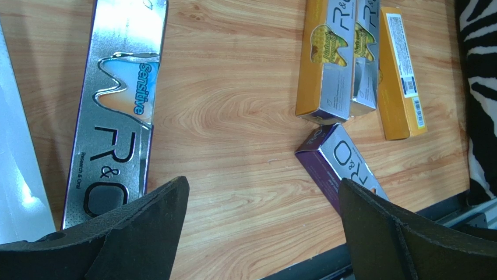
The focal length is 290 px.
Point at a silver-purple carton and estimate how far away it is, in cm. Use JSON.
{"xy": [342, 163], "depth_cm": 31.2}
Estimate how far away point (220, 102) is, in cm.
28.4
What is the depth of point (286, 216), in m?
0.314
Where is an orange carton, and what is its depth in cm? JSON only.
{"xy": [398, 68], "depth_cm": 39.0}
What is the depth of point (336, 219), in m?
0.355
